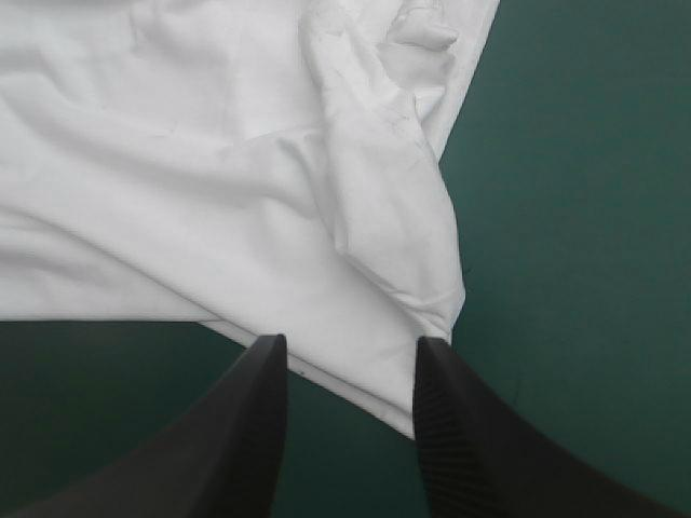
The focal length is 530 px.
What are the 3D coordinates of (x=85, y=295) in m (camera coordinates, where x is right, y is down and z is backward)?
(-0.156, 0.037, -0.324)

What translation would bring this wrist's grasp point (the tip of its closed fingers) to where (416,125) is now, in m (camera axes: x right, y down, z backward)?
(0.034, -0.085, -0.139)

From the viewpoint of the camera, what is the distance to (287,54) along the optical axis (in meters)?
0.310

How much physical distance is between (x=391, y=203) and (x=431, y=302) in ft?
0.188

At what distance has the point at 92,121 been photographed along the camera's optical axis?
329 mm

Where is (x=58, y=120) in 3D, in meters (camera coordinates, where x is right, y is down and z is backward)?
(-0.176, -0.070, -0.332)

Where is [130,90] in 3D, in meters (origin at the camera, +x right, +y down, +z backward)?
(-0.130, -0.088, -0.327)

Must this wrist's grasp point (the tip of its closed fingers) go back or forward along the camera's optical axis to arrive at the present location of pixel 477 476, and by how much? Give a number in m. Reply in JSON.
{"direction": "back", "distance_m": 0.051}

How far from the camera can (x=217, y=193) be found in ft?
1.026

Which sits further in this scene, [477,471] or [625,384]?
[625,384]

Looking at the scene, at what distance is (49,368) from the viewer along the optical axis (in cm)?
32.6

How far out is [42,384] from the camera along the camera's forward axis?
326 millimetres

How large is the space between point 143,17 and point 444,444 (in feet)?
1.053

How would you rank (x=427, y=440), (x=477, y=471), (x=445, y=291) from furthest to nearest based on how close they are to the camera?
(x=445, y=291)
(x=427, y=440)
(x=477, y=471)

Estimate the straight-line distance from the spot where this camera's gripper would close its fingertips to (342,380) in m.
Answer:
0.183

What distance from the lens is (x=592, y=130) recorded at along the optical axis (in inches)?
11.27

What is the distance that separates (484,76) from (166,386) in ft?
0.832

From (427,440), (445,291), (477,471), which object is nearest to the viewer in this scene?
(477,471)

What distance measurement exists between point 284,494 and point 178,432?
25.0 cm

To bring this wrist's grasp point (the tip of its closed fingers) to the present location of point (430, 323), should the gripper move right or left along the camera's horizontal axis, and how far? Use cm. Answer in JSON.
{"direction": "right", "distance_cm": 4.5}

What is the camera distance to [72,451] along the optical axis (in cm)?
31.9

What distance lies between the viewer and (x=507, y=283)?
0.289 metres

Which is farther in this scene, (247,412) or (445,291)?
(445,291)

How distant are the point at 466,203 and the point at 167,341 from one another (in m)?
0.190

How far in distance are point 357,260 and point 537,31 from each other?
160 mm

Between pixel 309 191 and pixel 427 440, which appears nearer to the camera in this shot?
pixel 427 440

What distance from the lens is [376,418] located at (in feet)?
0.968
